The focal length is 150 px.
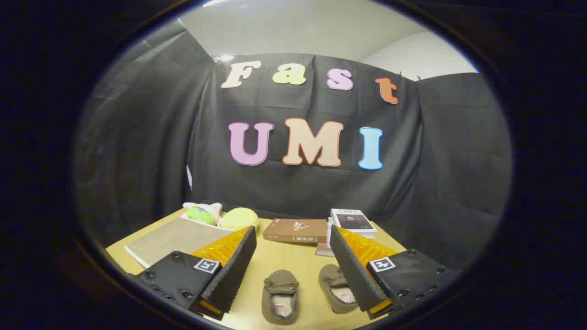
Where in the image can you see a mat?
(176, 237)

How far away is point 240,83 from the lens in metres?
0.85

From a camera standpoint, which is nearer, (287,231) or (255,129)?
(287,231)

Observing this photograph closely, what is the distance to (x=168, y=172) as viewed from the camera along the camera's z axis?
0.74 metres

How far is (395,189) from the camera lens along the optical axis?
2.899 feet

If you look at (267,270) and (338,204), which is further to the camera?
(338,204)

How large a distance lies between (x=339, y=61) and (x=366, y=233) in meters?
1.27

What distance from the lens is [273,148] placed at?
0.91 meters

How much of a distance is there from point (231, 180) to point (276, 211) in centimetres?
38.6

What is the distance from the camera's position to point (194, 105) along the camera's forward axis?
0.81 metres

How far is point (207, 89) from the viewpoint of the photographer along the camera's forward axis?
842mm

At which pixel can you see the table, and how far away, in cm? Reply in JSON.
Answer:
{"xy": [293, 256], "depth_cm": 47.2}

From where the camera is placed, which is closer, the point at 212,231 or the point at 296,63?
the point at 212,231

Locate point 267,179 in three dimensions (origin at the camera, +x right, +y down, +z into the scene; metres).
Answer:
(-0.186, 0.061, 0.939)

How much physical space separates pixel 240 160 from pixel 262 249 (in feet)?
2.12

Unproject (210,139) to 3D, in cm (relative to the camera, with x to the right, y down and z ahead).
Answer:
(-60.7, -25.5, 91.6)

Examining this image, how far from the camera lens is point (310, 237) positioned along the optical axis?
0.53 m

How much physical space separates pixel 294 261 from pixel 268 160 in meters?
0.67

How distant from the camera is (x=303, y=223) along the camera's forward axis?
66.4cm

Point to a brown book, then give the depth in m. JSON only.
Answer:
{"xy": [296, 229], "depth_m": 0.597}
